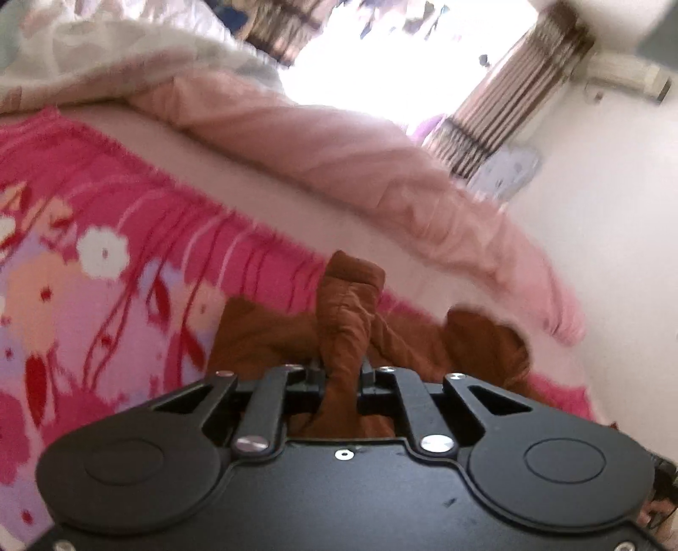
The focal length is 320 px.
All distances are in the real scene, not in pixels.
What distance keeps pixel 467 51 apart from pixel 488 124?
2.706ft

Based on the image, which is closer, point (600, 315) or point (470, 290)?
point (470, 290)

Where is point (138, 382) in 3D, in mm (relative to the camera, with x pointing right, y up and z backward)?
(-129, -65, -154)

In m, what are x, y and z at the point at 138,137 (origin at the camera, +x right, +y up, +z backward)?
(-0.289, 0.188, -0.330)

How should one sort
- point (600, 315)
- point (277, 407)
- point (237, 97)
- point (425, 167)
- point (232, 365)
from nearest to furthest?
point (277, 407) < point (232, 365) < point (237, 97) < point (425, 167) < point (600, 315)

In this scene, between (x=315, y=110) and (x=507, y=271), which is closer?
(x=315, y=110)

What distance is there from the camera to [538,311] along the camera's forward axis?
786mm

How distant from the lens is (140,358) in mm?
165

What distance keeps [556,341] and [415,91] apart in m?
2.357

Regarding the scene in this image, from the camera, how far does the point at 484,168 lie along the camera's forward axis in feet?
7.158

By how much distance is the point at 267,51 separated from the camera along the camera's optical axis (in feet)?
4.921

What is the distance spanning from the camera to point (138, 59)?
296mm

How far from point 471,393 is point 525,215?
2.325 m

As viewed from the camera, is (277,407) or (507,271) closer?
(277,407)

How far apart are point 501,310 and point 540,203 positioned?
170.0cm

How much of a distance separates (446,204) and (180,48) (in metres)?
0.587

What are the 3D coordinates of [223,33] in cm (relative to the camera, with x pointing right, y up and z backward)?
(-55.0, 104.3, -98.6)

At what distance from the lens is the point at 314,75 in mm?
2057

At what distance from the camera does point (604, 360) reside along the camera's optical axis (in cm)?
114.9

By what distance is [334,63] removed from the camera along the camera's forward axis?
2262 mm

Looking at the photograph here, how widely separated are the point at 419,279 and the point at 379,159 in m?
0.218

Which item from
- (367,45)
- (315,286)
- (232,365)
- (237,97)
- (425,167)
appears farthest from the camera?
(367,45)

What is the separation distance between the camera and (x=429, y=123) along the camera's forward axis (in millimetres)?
2206
